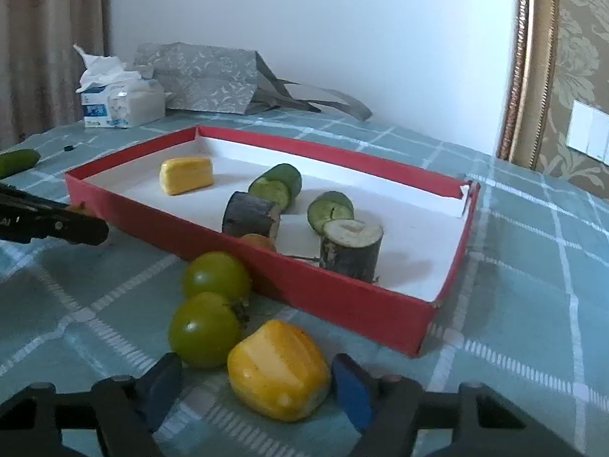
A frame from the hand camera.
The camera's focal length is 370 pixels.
[request] What's the depth to the green fruit at column 205, row 328?
A. 0.152 meters
B. 0.079 meters
[reply] A
[request] In this picture, how far from the camera is the yellow fruit at column 279, row 372?
A. 0.139 meters
B. 0.665 meters
C. 0.304 meters
D. 1.455 meters
[reply] A
[request] Give your best guess for how wide the yellow fruit at column 279, row 372 is.
A. 0.038 meters
B. 0.012 meters
C. 0.022 meters
D. 0.007 meters
[reply] A
